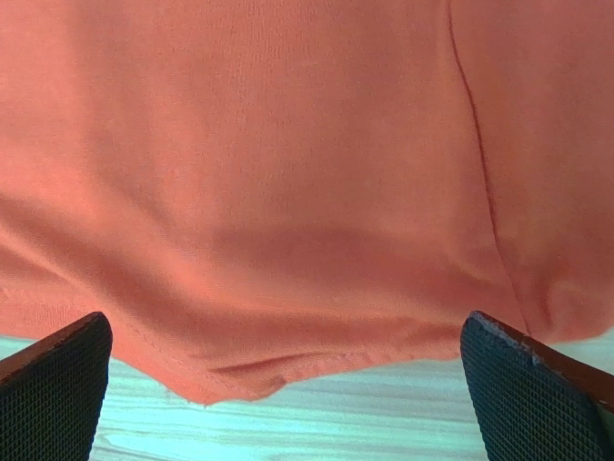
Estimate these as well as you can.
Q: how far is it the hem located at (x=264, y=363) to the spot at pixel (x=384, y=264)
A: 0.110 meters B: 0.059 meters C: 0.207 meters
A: B: 0.059 meters
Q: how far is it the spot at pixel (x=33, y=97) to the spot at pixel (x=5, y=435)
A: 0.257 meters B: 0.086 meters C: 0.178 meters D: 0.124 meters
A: D: 0.124 meters
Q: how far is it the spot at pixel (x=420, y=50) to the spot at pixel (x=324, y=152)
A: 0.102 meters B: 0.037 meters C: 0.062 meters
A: B: 0.037 meters
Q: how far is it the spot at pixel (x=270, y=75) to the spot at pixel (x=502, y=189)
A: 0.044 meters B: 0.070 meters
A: B: 0.070 meters
